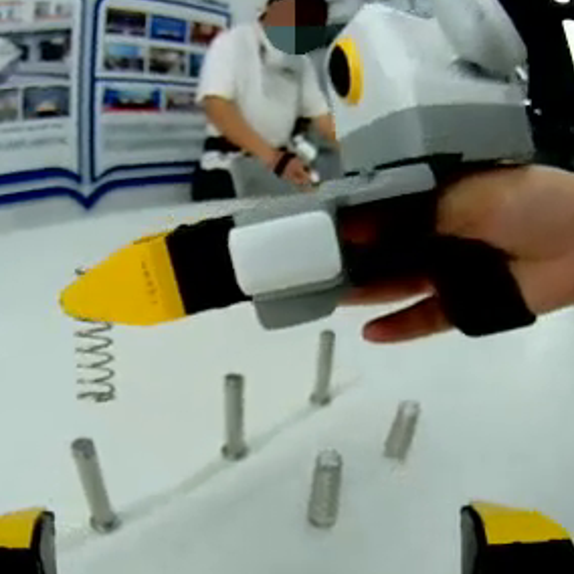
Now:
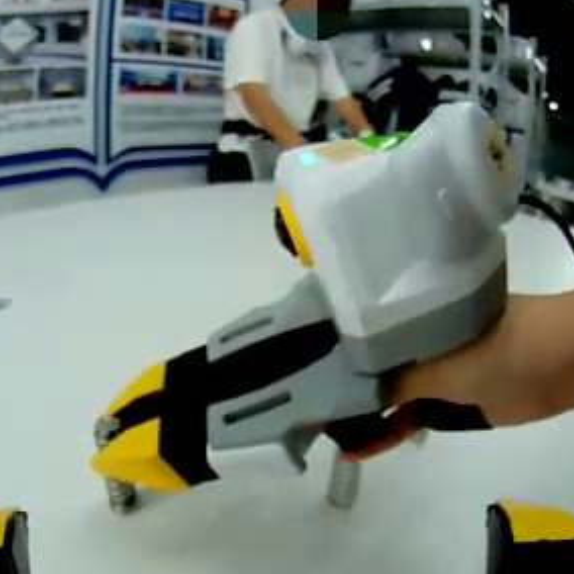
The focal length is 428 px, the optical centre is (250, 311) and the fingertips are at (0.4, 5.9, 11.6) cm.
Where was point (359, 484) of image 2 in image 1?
[339, 500]
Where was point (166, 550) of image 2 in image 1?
[152, 565]
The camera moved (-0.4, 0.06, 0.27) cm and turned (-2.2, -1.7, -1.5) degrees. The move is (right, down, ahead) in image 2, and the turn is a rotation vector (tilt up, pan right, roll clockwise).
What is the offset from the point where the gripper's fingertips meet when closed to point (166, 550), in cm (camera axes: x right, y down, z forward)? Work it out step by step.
Same point in image 1: (152, 565)
Lens distortion: too large to triangulate
Depth ≈ 18.5 cm
Right of the camera ≈ -4.1 cm
Down from the camera ≈ 11.8 cm
From the fingertips = (right, down, depth) − fingertips = (-4.1, 11.8, 18.5) − (0.4, 5.9, 11.6) = (-4.5, 5.9, 6.9) cm
Between the fingers? no
